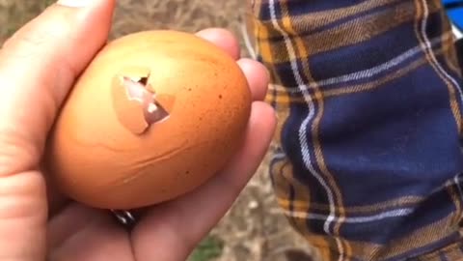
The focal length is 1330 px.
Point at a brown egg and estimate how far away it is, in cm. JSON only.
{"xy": [149, 122], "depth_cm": 34.1}
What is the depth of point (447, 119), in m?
0.444
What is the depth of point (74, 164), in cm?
34.7
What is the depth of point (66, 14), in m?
0.360
